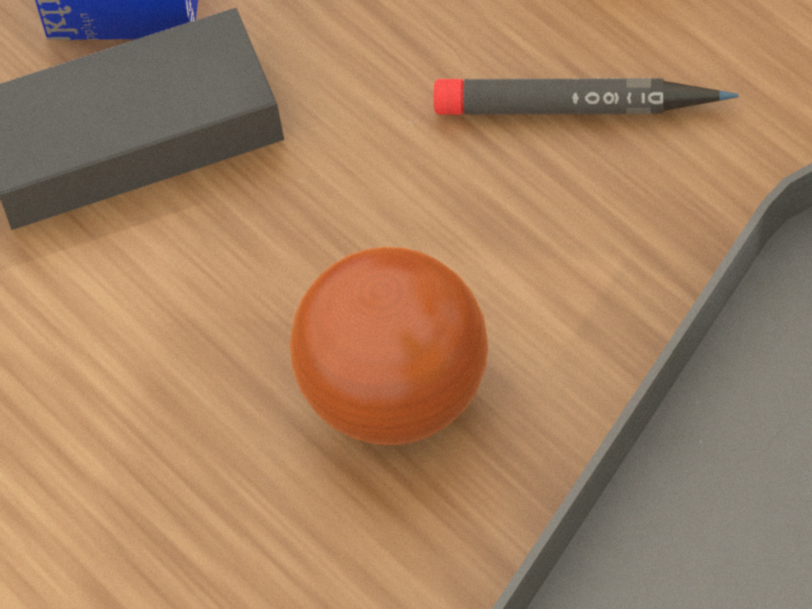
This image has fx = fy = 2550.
What distance separates the marker at [568, 96] from the camera (inches)? Answer in a sentence.
Answer:
From where the picture was taken, the marker at [568, 96] is about 31.5 in away.
How far does the camera sit from pixel [602, 437] (inches)? Answer in a sentence.
Answer:
Pixel [602, 437] lies at roughly 29.3 in from the camera.
Can you measure pixel [129, 186] to the ball at [388, 346] (inches)? Answer in a sentence.
Answer:
As the crow flies, pixel [129, 186] to the ball at [388, 346] is 5.4 in.
Guess how far the ball at [388, 346] is from the lens. (Unit: inches) Answer in a sentence.
Answer:
Judging by eye, the ball at [388, 346] is 27.7 in from the camera.
